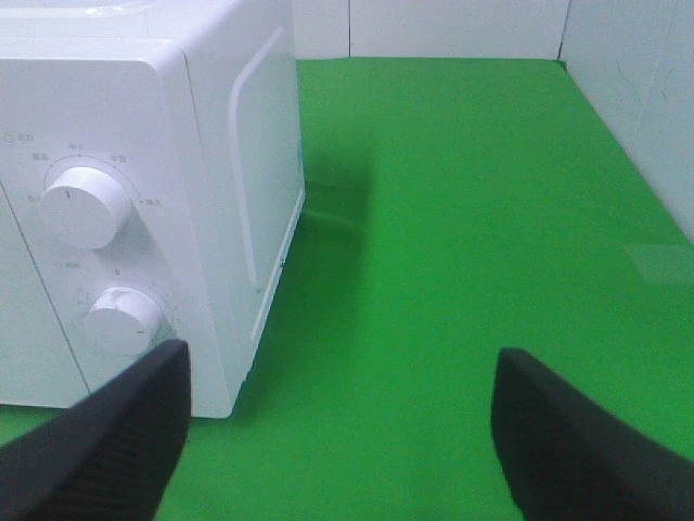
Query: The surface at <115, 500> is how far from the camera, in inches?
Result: About 3.2 inches
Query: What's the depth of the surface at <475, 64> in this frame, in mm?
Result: About 988 millimeters
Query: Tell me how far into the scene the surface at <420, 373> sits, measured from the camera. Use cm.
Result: About 40.7 centimeters
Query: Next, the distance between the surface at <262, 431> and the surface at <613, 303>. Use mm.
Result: About 311 millimeters
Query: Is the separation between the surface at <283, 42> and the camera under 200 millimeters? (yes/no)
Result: No
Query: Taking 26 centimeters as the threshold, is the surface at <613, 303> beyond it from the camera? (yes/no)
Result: Yes
